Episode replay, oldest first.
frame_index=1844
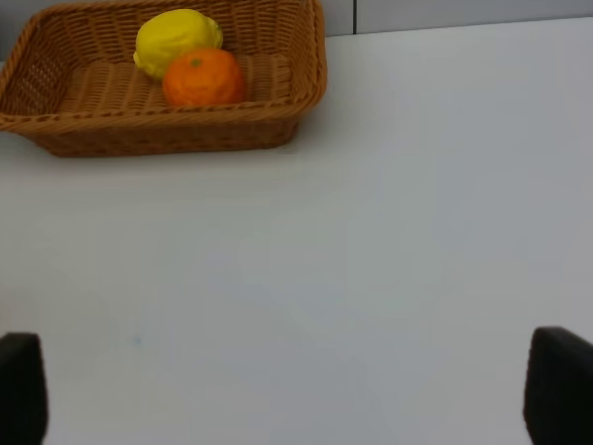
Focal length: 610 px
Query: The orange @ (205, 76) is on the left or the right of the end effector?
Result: I'm going with left.
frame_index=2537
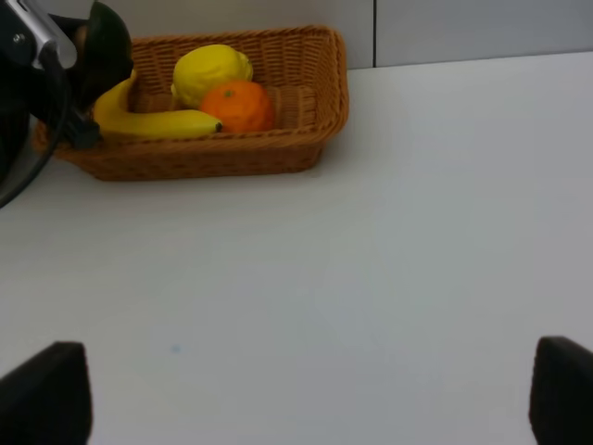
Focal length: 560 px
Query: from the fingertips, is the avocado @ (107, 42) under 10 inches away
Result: nope
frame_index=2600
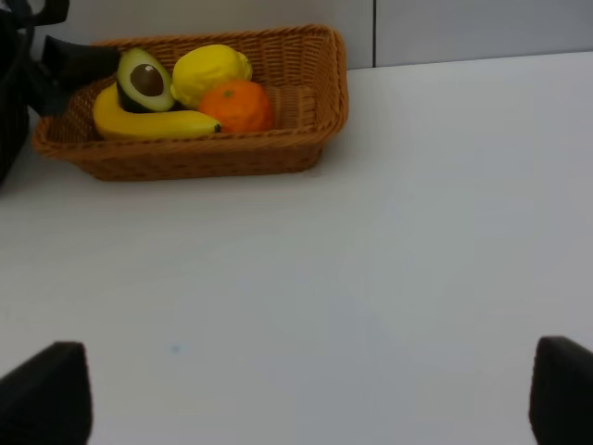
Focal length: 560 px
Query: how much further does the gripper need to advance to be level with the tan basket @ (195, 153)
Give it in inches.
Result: Roughly 15.5 inches.
